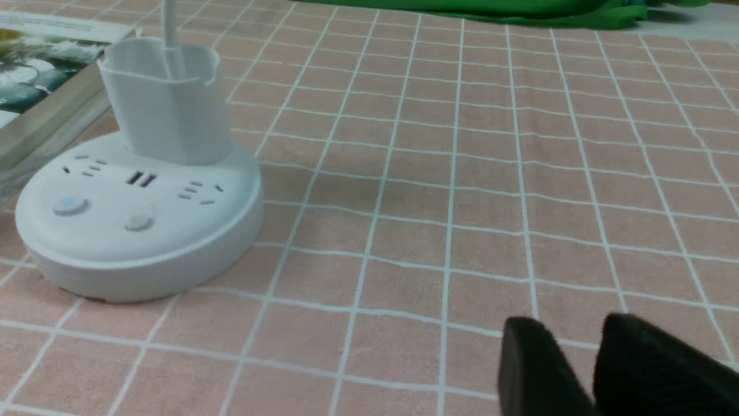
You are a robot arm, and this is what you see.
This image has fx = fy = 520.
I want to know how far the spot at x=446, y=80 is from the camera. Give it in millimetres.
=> Looks like 443 mm.
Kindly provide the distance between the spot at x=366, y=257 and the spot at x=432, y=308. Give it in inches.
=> Best guess: 1.9 in.
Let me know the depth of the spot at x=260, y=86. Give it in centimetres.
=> Approximately 42.6 cm.
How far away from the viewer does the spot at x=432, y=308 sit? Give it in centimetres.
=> The camera is 27.3 cm from the spot at x=432, y=308.
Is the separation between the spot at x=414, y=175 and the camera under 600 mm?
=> Yep
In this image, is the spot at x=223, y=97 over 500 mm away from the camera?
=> Nope
